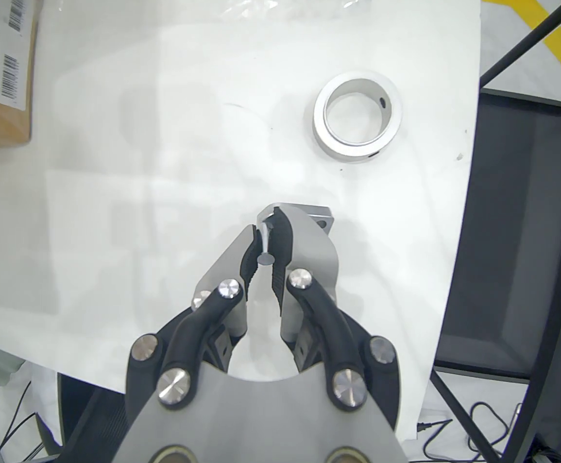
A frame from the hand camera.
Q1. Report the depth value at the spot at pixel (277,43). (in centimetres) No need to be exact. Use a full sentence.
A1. Looking through the camera, the spot at pixel (277,43) is about 14 centimetres away.

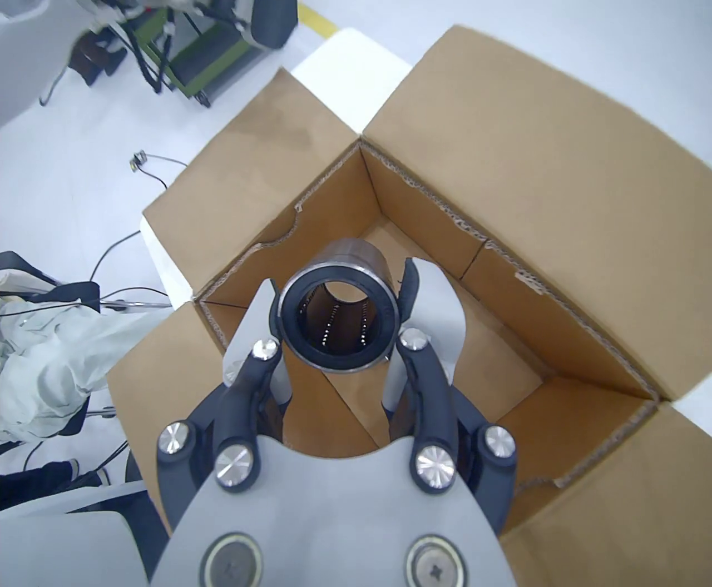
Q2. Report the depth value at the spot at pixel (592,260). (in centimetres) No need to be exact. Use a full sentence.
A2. Looking through the camera, the spot at pixel (592,260) is about 17 centimetres away.

